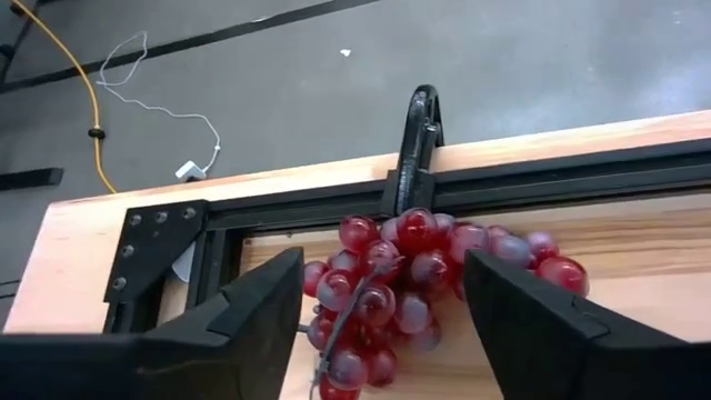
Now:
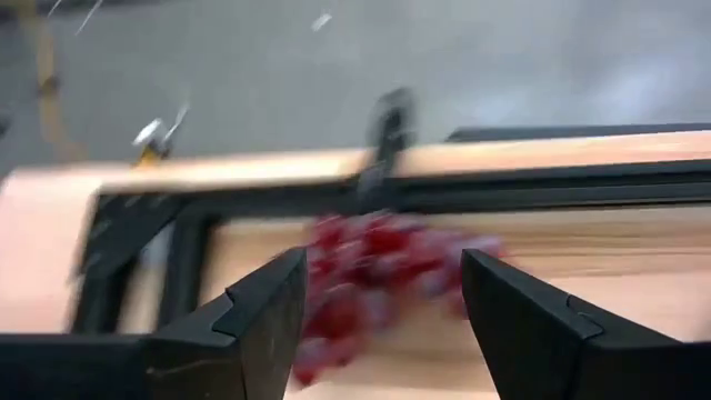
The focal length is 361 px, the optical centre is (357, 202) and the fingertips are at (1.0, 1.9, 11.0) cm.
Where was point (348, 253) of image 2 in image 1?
[380, 257]
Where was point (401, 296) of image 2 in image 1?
[442, 302]
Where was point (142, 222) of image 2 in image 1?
[170, 240]
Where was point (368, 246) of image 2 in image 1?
[400, 248]
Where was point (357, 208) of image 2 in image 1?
[387, 210]
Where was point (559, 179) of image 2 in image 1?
[612, 164]
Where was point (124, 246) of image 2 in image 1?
[154, 265]
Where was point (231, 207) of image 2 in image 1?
[260, 220]
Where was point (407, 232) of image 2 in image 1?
[443, 231]
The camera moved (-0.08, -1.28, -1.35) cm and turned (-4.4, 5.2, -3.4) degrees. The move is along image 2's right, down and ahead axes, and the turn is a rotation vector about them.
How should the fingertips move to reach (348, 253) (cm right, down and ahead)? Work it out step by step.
Same point in image 1: (380, 257)
Lens distortion: small
Corrected for the turn = (380, 257) rotated by (4.4, -5.2, 3.4) degrees = (345, 229)
Disparity in y = 229 - 253 = -24 px
Pixels from centre = 229 - 202 = 27 px
Depth = (focal length · move down - pixels from centre · move ahead) / disparity = (361 · (-1.28) - 27 · (-1.35)) / (-24) = (-462.08 - (-36.45)) / (-24) = -425.63 / (-24) = 17.7 cm
Right of the camera = (x - centre x) · depth / focal length = (348 - 357) · 17.7 / 361 = -0.4 cm
Down from the camera = (y - centre y) · depth / focal length = (253 - 202) · 17.7 / 361 = 2.5 cm
Offset = (right, down, depth) - fingertips = (-0.4, 2.5, 17.7) - (1.0, 1.9, 11.0) = (-1.4, 0.6, 6.7) cm
Between the fingers? no
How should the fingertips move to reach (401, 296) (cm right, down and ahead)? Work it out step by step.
Same point in image 1: (442, 302)
Lens distortion: small
Corrected for the turn = (442, 302) rotated by (4.4, -5.2, 3.4) degrees = (402, 275)
Disparity in y = 275 - 296 = -21 px
Pixels from centre = 275 - 202 = 73 px
Depth = (focal length · move down - pixels from centre · move ahead) / disparity = (361 · (-1.28) - 73 · (-1.35)) / (-21) = (-462.08 - (-98.55)) / (-21) = -363.53 / (-21) = 17.3 cm
Right of the camera = (x - centre x) · depth / focal length = (401 - 357) · 17.3 / 361 = 2.1 cm
Down from the camera = (y - centre y) · depth / focal length = (296 - 202) · 17.3 / 361 = 4.5 cm
Offset = (right, down, depth) - fingertips = (2.1, 4.5, 17.3) - (1.0, 1.9, 11.0) = (1.1, 2.6, 6.3) cm
Between the fingers? no
